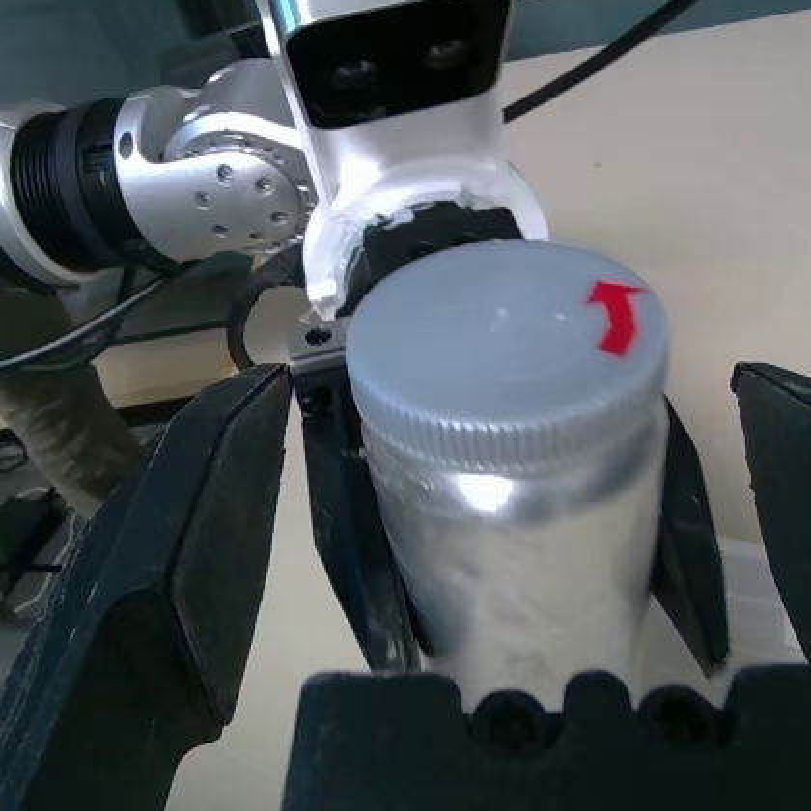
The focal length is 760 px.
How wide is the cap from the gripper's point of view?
4.8 centimeters.
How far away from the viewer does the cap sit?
11.2 centimeters.
